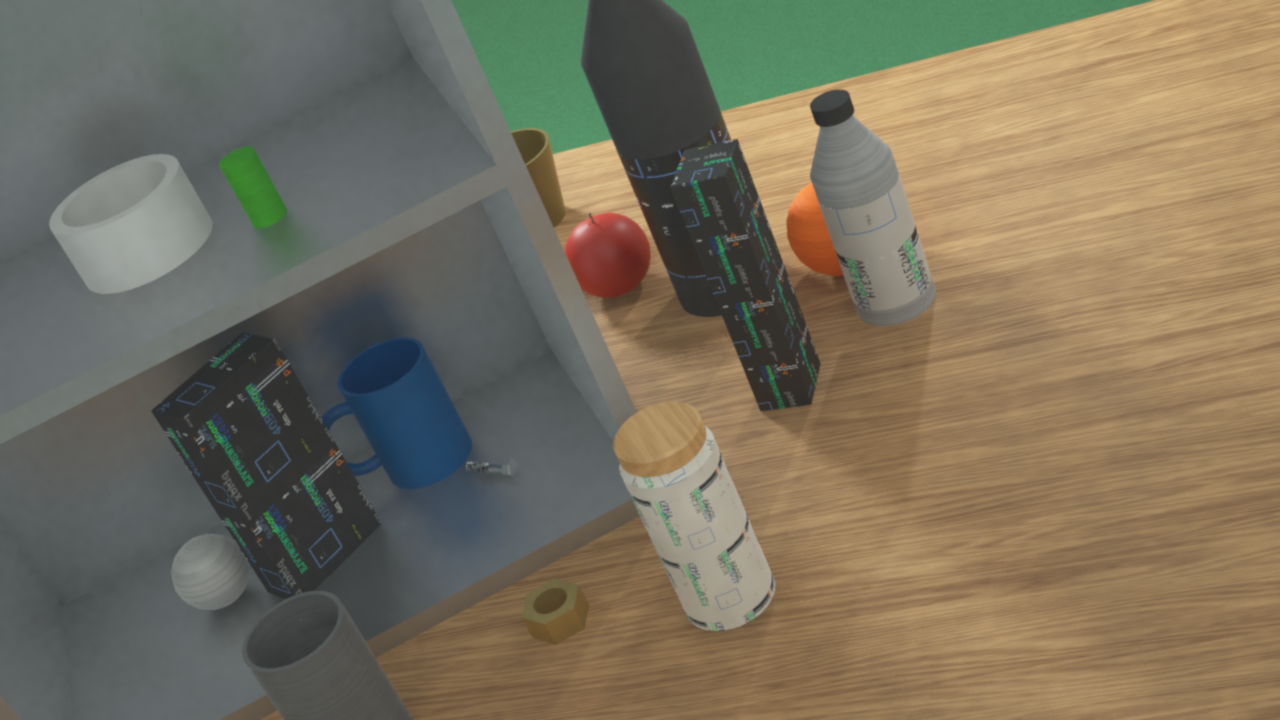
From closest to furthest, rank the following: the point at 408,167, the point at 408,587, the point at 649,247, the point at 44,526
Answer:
the point at 408,167 → the point at 408,587 → the point at 44,526 → the point at 649,247

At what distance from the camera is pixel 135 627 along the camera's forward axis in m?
1.342

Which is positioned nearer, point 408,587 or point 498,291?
point 408,587

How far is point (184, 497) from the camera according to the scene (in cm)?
139.7

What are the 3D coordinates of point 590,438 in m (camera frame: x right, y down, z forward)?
(-0.038, 0.060, 1.329)

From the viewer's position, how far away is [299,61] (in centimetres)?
127.5

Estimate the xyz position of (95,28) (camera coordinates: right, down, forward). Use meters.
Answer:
(-0.379, -0.230, 1.217)

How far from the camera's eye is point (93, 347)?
3.601 feet

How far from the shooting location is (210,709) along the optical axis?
1.228 m

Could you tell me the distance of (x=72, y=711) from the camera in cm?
128.4

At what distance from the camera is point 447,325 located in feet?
4.621

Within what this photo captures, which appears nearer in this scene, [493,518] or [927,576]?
[927,576]

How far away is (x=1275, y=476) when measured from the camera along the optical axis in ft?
3.511

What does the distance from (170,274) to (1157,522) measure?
64.8cm

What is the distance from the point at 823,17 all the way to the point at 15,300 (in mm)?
2877

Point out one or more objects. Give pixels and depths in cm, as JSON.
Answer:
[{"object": "cylinder", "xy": [253, 187], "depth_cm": 113.6}, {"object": "mug", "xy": [402, 414], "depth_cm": 131.8}]

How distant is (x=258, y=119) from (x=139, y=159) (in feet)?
0.377

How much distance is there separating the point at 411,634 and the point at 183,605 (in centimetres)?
21.6
